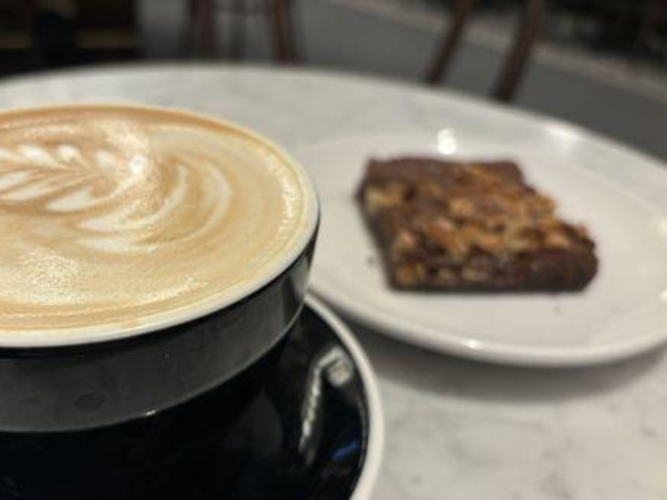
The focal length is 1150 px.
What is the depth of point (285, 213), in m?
0.262
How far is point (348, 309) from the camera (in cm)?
31.3
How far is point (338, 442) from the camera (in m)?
0.269
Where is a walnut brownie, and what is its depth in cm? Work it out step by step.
Pixel: (471, 229)
Edges: (358, 195), (597, 263)
Size in pixels = √((597 − 358)² + (263 − 195)²) = 248 px
Physical size ≈ 7.8 cm
Depth = focal length × physical size ÷ size in pixels = 1150 × 7.8 ÷ 248 = 36.2 cm
